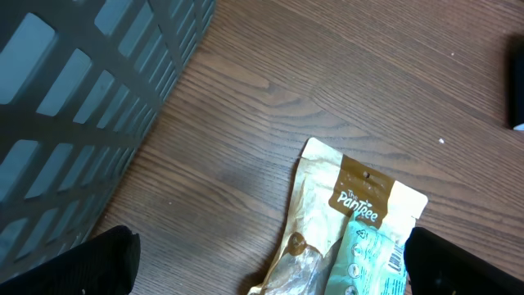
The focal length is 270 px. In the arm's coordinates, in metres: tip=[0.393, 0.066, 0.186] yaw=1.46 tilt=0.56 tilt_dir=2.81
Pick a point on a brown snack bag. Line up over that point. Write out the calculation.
Brown snack bag: pixel (341, 188)
Going straight down, the gripper lands at: (238, 195)
Error right in the image ≈ 0.107 m
Error up in the image ≈ 0.008 m
Image right, in the arm's axes = (cos(yaw), sin(yaw)) = (cos(1.46), sin(1.46)) = (0.111, 0.994)
Image up, in the arm's axes = (-sin(yaw), cos(yaw)) = (-0.994, 0.111)
Move = error right · image right + error up · image up = 0.107 · (0.111, 0.994) + 0.008 · (-0.994, 0.111) = (0.004, 0.107) m
New position = tip + move = (0.393, 0.066) + (0.004, 0.107) = (0.397, 0.173) m
Distance to move = √(0.004² + 0.107²) = 0.107 m
Lined up to begin with (within 0.02 m)? 0.107 ≥ 0.02, so no
